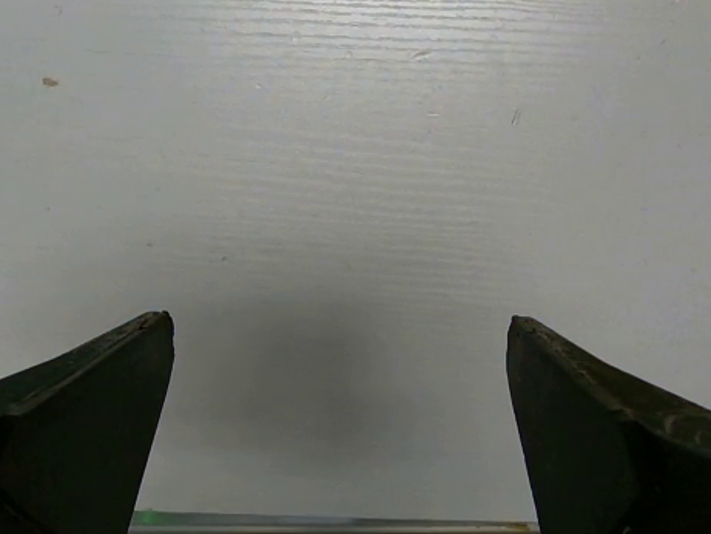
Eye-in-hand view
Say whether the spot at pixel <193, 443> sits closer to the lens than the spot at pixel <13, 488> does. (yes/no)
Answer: No.
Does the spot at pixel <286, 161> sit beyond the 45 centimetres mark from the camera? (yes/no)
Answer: No.
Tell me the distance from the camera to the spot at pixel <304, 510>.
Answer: 31.0 centimetres.
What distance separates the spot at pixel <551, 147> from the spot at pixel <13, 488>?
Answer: 24.1 centimetres.
